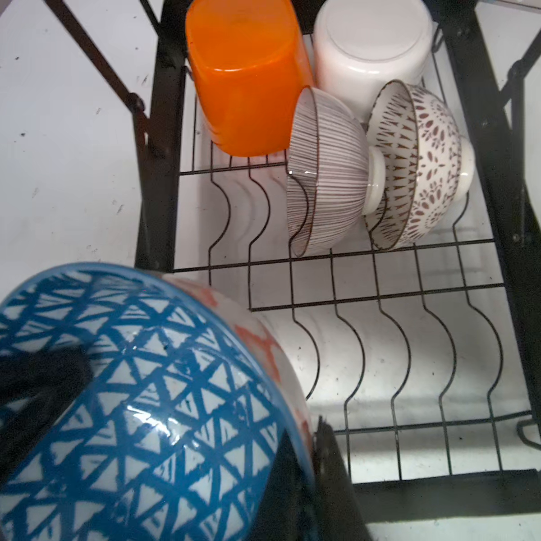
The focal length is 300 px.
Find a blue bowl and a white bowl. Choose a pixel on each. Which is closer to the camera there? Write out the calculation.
Blue bowl: pixel (152, 463), depth ≈ 13.1 cm
White bowl: pixel (371, 36), depth ≈ 25.1 cm
Depths: 13.1 < 25.1
Answer: blue bowl
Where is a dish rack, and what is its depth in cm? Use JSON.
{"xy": [485, 455], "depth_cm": 23.3}
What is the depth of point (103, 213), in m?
0.309
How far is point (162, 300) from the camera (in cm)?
11.4
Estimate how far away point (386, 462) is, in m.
0.234
